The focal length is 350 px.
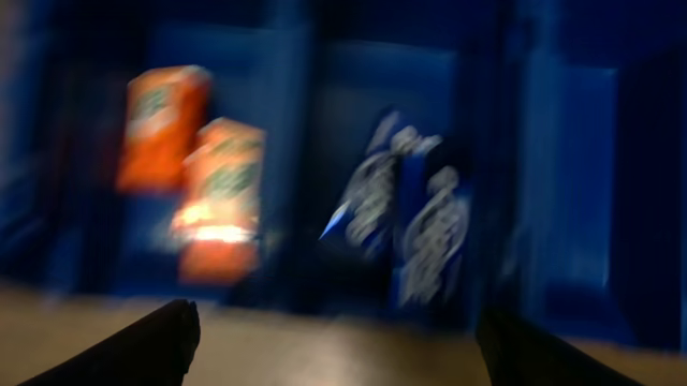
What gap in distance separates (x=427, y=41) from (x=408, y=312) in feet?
0.530

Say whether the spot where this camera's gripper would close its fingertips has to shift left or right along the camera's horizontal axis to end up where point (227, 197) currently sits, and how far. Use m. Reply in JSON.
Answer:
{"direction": "left", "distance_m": 0.058}

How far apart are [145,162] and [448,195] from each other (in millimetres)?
166

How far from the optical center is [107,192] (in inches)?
6.95

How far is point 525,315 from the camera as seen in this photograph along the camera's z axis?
0.149 metres

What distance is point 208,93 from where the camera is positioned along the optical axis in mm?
214

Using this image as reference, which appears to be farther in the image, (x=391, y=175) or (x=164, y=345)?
(x=391, y=175)

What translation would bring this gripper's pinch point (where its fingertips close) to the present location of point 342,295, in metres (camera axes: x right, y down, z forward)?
(0.000, 0.023, 0.091)

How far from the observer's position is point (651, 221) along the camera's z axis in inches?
7.43

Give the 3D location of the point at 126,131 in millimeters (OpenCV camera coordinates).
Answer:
(-117, -35, 189)

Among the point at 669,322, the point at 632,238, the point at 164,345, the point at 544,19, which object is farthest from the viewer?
the point at 632,238

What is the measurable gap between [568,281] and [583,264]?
14 mm

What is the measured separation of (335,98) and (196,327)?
157 mm

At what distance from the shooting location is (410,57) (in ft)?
0.723

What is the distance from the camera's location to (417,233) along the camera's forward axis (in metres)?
0.195

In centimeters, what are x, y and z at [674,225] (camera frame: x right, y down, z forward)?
(16.8, 1.5, 17.6)

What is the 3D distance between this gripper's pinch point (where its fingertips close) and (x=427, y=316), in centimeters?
10.4

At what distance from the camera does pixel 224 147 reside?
0.606 ft

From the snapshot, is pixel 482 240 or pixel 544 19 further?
pixel 482 240

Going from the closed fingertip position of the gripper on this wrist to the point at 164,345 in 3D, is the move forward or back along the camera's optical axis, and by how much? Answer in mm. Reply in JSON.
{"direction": "back", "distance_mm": 19}

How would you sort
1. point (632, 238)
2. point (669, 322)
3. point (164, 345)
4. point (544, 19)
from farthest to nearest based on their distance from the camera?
point (632, 238) > point (669, 322) > point (544, 19) > point (164, 345)

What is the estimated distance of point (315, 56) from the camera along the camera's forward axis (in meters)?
0.218

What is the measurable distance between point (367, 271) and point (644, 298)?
14.9cm

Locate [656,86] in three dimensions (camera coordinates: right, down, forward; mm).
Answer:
(174, -61, 193)

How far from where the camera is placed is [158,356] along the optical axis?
7.8cm

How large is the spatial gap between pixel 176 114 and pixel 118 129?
3.1 cm
